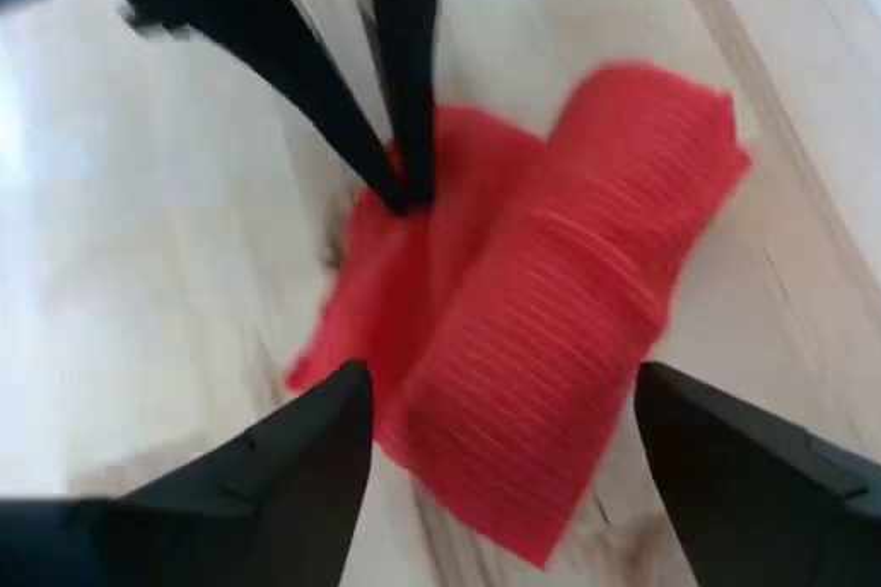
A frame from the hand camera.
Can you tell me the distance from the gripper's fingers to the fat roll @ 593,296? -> 23 mm.
